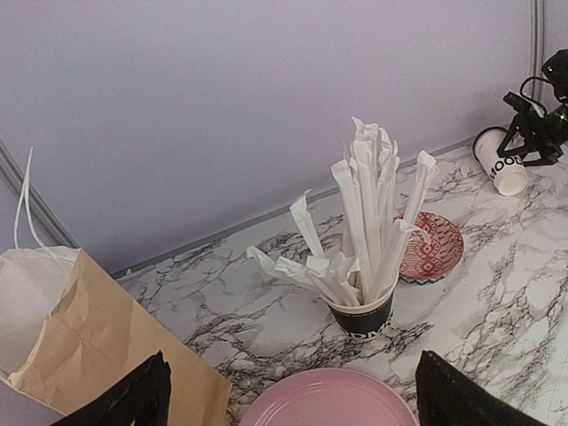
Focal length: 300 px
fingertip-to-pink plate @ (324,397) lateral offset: right 3.8 cm
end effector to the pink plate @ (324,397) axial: 12.4 cm
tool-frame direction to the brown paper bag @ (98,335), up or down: down
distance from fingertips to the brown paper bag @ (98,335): 16.1 cm
